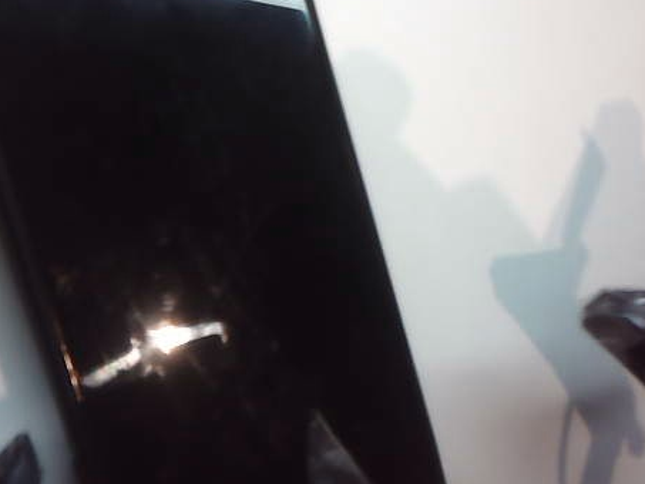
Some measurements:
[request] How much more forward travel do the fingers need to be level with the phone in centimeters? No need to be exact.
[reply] 4cm.
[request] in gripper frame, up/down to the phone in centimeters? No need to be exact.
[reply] Up: 2cm.
